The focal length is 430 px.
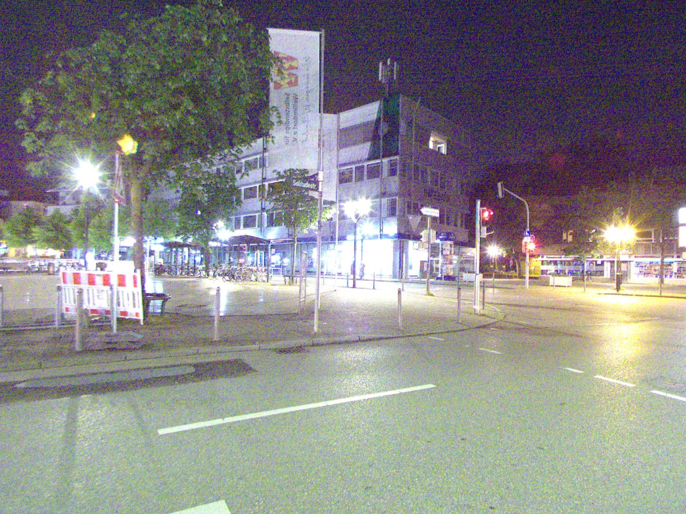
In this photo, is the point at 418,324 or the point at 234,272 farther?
the point at 234,272

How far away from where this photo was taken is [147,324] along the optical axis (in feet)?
28.0

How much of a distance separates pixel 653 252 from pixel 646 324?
44.4m

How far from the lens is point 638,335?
886 centimetres

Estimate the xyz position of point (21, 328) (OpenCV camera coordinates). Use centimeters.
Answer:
(-582, 124, 786)

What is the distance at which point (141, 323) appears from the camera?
8678mm

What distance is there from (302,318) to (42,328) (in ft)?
16.8

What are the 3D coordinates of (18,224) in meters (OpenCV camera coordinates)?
(-48.42, -4.67, 64.89)

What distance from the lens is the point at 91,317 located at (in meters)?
8.85

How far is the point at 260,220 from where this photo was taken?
5327cm

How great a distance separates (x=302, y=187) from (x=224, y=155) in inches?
121

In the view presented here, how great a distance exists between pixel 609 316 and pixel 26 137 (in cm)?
1487

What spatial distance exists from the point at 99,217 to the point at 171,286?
142 ft

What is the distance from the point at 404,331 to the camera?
354 inches

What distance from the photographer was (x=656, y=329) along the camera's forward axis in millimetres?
9649

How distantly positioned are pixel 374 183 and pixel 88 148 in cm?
3210

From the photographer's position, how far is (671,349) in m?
7.24

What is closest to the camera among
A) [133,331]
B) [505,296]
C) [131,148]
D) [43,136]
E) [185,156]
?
[133,331]

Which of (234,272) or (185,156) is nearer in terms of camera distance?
(185,156)

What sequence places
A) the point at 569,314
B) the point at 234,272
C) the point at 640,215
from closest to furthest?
the point at 569,314 → the point at 234,272 → the point at 640,215

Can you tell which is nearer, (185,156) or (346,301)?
(185,156)

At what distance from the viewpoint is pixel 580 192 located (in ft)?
146

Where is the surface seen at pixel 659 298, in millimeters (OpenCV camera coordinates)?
(15000, 1883, 19666)
